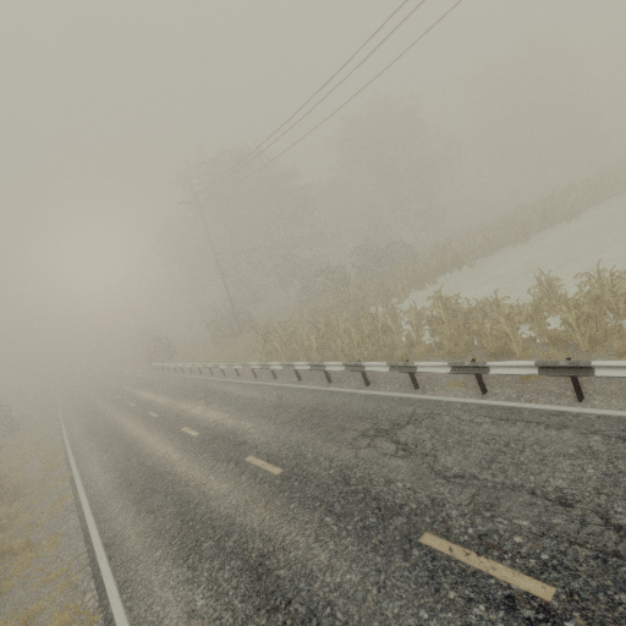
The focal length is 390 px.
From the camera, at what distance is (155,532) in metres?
8.95

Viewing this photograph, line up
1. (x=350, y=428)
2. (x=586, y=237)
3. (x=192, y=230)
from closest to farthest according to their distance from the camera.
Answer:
(x=350, y=428), (x=586, y=237), (x=192, y=230)

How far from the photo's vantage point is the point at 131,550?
8.72 m

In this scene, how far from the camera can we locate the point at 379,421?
30.9 feet

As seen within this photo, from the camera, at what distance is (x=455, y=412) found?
8450mm

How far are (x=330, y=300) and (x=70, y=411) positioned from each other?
2386cm

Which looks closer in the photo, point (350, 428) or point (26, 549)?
point (350, 428)

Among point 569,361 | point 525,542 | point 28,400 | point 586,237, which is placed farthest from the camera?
point 28,400

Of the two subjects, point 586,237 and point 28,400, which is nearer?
point 586,237

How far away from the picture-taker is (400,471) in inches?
285

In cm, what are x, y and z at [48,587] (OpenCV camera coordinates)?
(-591, 612, 913)

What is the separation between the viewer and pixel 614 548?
4354 millimetres

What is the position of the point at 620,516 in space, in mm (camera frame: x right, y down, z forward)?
(3676, 2426, 4667)

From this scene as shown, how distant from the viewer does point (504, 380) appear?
363 inches

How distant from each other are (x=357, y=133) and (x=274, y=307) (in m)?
21.3

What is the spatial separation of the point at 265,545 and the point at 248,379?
41.0 ft

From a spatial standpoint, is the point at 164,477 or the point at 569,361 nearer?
the point at 569,361
